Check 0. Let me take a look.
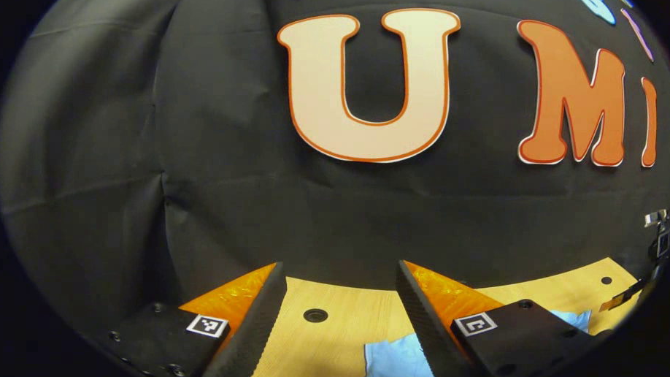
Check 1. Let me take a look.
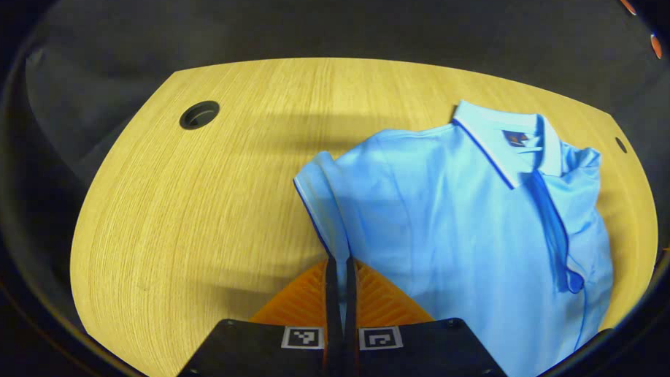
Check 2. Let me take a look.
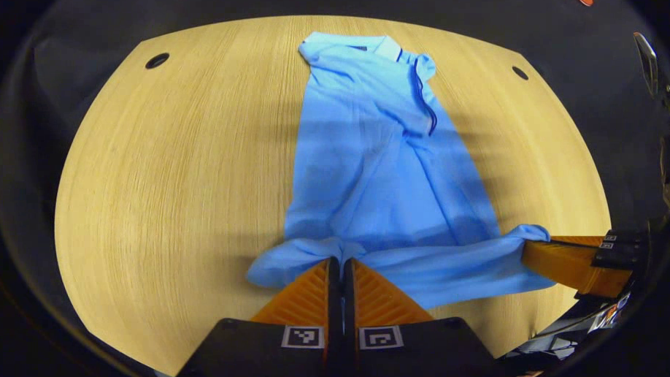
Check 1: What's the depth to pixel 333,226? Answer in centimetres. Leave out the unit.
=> 17.4
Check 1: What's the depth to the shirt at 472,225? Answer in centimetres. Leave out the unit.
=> 17.6
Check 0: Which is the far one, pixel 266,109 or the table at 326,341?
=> pixel 266,109
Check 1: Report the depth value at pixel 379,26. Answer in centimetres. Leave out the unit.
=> 22.8
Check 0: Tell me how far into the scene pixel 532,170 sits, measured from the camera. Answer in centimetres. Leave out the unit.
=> 31.7
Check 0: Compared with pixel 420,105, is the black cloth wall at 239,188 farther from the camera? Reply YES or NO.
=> YES
